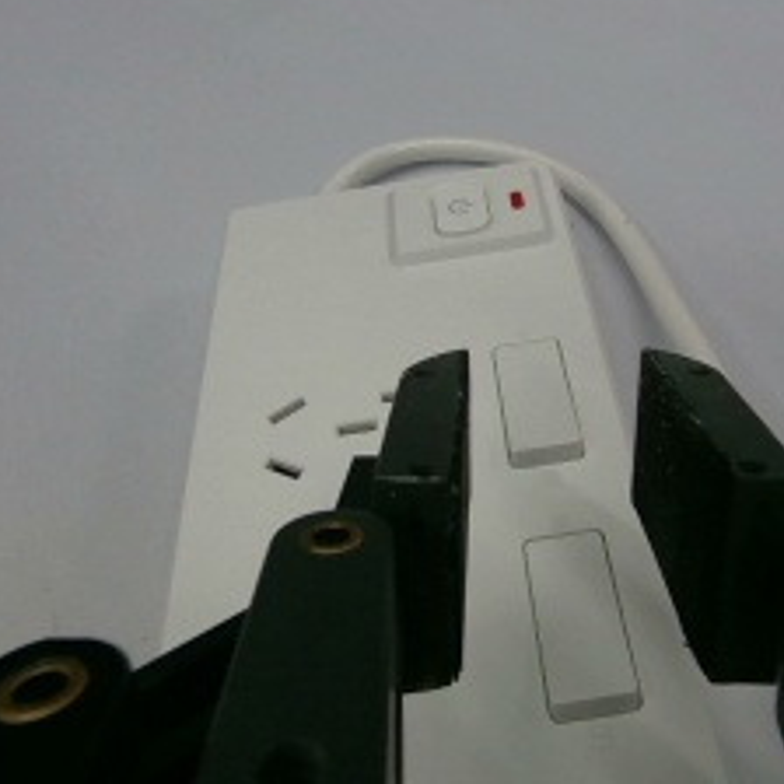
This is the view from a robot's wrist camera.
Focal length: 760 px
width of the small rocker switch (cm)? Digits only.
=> 1.3
